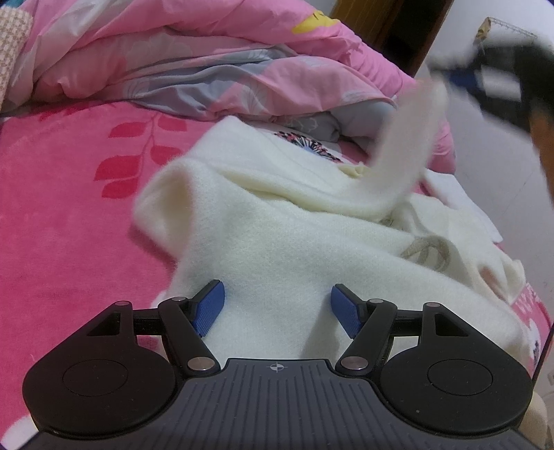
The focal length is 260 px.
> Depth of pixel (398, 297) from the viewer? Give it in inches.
6.1 in.
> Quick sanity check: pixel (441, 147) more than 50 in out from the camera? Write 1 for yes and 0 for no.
0
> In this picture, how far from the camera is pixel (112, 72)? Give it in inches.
10.7 in.
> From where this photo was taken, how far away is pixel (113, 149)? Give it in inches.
9.4 in.
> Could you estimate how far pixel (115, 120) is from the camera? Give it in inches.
11.0 in.
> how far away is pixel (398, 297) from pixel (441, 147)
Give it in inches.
30.7 in.
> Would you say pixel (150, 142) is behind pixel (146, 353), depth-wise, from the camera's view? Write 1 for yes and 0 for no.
1
